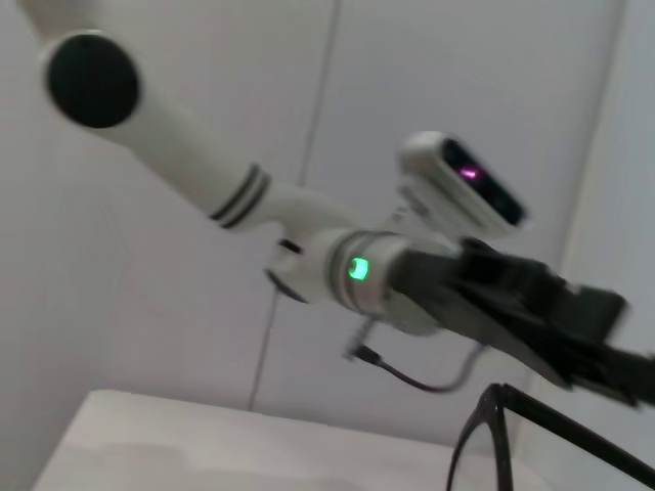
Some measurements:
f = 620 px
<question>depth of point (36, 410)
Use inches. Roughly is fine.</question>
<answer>29 inches.</answer>
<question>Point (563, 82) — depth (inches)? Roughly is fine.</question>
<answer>32 inches.</answer>
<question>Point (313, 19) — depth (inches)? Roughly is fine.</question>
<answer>29 inches.</answer>
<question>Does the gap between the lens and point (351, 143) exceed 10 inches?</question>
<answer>Yes.</answer>
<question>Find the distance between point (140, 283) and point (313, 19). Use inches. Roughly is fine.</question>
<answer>15 inches.</answer>
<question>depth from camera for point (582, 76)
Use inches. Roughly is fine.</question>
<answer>32 inches.</answer>
